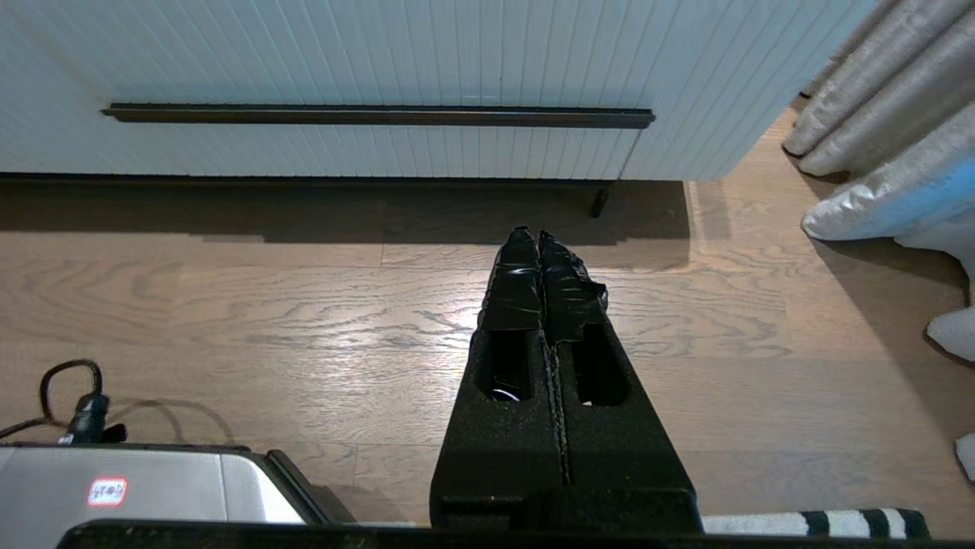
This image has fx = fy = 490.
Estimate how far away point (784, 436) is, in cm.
66.6
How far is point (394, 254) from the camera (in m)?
0.766
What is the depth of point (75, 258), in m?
0.772
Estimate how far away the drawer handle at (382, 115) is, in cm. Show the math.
Physical size ≈ 60.3 cm
Endpoints: (101, 111), (655, 119)
Size in the image = √((655 − 101)² + (119 − 111)²) = 554 px
Distance from the camera = focal length × physical size / size in the image = 490 × 60.3 / 554 = 53.3 cm
